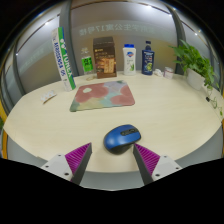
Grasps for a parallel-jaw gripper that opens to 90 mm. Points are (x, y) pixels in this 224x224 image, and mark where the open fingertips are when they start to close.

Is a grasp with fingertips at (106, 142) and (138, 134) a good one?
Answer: No

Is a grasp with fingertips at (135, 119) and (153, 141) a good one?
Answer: No

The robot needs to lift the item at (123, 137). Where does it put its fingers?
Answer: [[107, 130], [124, 157]]

